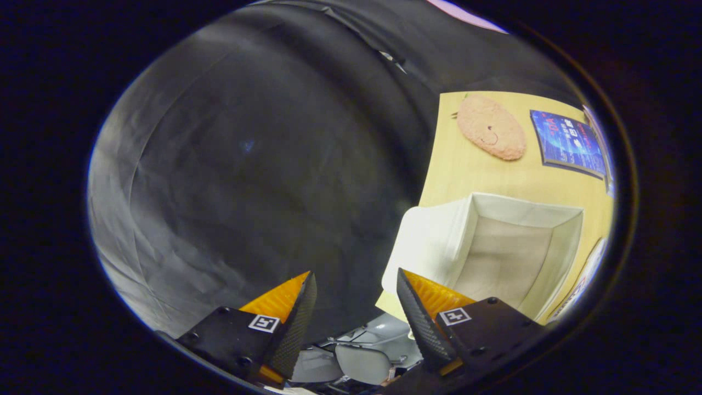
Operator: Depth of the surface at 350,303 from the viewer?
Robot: 0.512 meters
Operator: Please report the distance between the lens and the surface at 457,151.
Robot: 0.423 meters
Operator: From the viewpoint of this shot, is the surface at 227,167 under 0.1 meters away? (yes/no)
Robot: No
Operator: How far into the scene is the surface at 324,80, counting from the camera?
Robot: 0.307 meters
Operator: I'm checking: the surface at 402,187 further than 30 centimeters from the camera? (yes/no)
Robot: Yes
